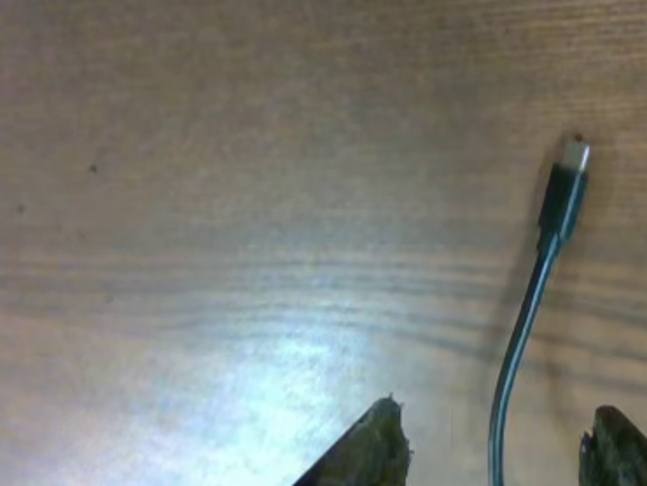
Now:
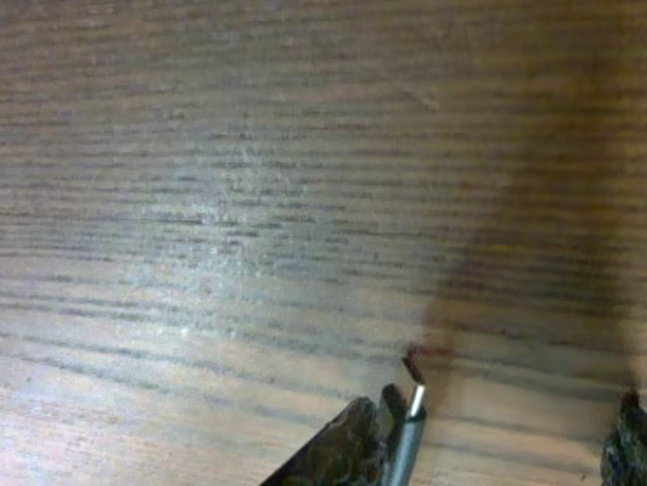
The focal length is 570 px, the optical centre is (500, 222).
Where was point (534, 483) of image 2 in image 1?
out of view
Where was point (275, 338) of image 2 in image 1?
[624, 318]
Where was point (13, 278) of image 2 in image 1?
[418, 269]
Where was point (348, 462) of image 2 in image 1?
on the gripper
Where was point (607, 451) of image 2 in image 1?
on the gripper
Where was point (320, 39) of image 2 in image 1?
out of view
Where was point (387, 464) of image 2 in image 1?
on the gripper
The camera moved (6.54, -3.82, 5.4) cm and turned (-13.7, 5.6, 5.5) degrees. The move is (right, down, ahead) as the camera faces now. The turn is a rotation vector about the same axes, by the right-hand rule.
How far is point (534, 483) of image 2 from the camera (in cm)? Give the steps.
In image 1: out of view, so can't triangulate
Depth by eye ≈ 11.5 cm
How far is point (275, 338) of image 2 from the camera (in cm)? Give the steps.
In image 1: (624, 318)
Lens distortion: small
Without the rotation = (624, 318) rotated by (13.7, -5.6, -5.5) degrees = (568, 171)
Parallax in x = 568 - 275 = 293 px
Pixels from centre = 568 - 500 = 68 px
Depth = (focal length · move right - pixels from centre · move ahead) / parallax = (570 · 6.54 - 68 · 5.4) / 293 = (3727.8 - 367.2) / 293 = 3360.6 / 293 = 11.5 cm
